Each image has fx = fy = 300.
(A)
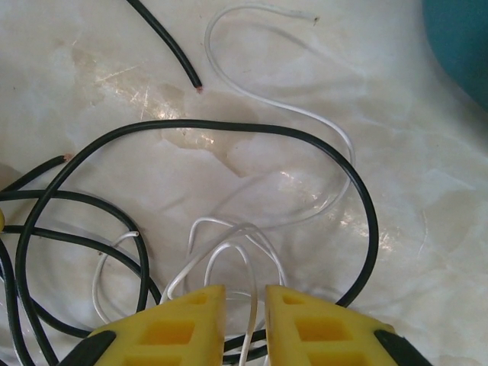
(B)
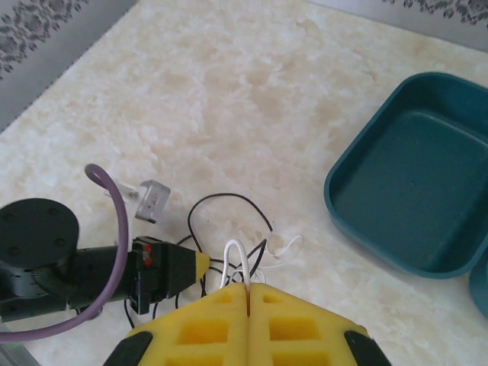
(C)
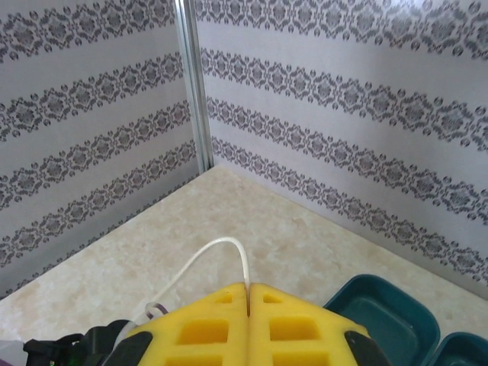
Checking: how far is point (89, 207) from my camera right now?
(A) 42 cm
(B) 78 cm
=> B
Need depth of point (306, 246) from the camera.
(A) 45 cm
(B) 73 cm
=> B
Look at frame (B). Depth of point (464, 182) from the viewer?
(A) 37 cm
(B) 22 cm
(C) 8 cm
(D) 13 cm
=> A
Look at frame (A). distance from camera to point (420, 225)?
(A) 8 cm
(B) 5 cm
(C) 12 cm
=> C
